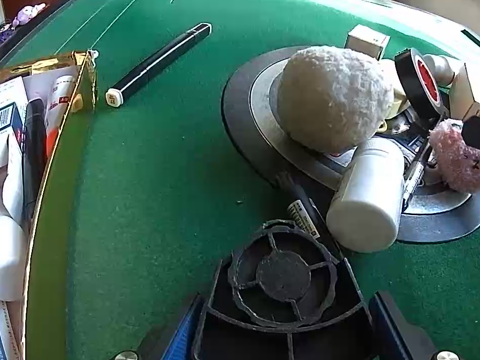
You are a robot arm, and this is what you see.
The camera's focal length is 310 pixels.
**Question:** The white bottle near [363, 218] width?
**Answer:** I'd say 30 millimeters.

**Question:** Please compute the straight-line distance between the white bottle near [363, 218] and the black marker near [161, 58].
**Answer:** My estimate is 206 millimeters.

